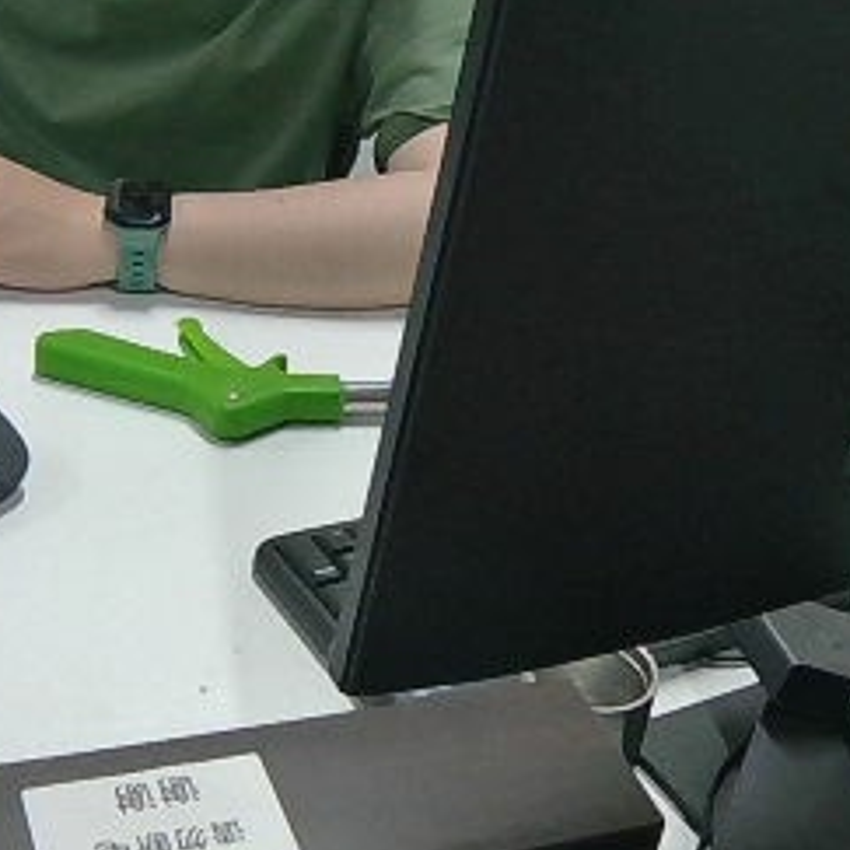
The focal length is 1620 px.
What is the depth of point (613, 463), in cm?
48.1
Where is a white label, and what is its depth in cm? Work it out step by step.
Location: (176, 823)
Edges: (37, 846), (282, 805)
Apparent size = √((282 − 37)² + (846 − 805)²) = 248 px
True size ≈ 7.8 cm
Distance from the camera = focal length × true size / apparent size = 1620 × 7.8 / 248 = 51.0 cm
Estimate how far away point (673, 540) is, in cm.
51.7
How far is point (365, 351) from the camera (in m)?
0.957
